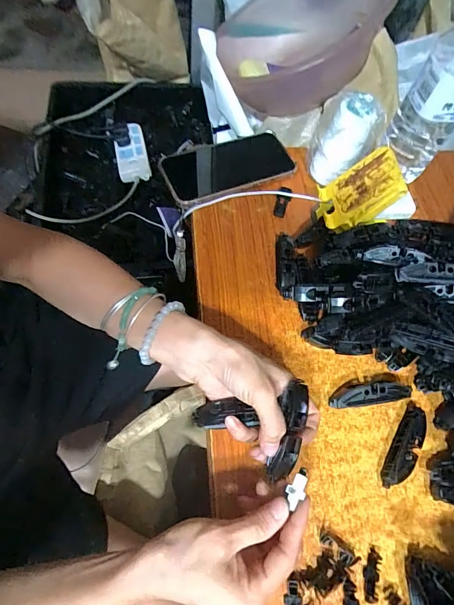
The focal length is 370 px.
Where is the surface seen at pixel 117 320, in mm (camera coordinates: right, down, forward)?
(-101, 16, 337)

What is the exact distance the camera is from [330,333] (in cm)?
36.7

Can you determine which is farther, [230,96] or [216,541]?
[230,96]

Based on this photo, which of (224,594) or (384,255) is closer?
(224,594)

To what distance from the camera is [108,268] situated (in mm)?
347

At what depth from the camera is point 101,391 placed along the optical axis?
1.644 ft

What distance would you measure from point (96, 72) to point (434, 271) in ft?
5.621

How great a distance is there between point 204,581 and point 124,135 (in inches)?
37.82

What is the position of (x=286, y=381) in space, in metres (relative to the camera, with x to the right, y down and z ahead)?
(0.051, 0.067, 0.310)

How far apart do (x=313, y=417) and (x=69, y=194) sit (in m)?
0.811

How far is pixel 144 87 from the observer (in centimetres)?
102.4

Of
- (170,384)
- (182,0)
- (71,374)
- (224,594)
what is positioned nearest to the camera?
(224,594)

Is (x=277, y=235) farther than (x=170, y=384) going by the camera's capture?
No

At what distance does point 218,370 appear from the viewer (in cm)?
29.7

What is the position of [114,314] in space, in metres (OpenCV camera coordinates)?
(-0.103, 0.011, 0.334)

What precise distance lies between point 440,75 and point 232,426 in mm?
411

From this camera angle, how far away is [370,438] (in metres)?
0.350

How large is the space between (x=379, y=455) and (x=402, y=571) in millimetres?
89

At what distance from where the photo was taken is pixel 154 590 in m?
0.245

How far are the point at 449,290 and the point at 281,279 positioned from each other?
0.164 metres

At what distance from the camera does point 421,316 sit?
34.2 cm

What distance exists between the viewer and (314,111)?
2.316ft

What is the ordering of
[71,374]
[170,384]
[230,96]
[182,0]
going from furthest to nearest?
1. [182,0]
2. [230,96]
3. [170,384]
4. [71,374]
